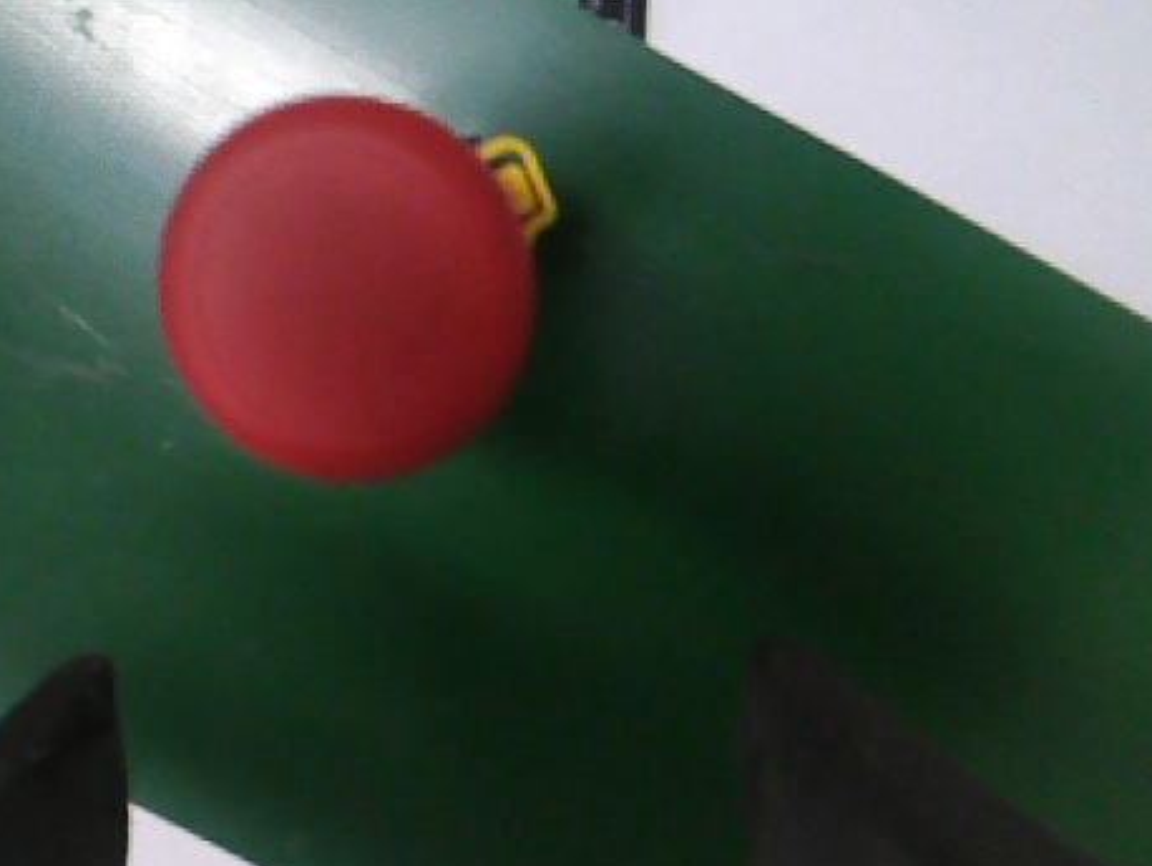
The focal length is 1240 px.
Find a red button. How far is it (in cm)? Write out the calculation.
Pixel: (348, 273)
Edge pixels: (240, 128), (452, 447)
Size in pixels = sqrt((452 - 240)**2 + (447 - 128)**2) = 383 px
True size ~ 2.9 cm
Depth = focal length * true size / size in pixels = 1240 * 2.9 / 383 = 9.4 cm
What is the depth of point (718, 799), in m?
0.20
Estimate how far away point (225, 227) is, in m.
0.09
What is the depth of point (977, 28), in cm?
25.0
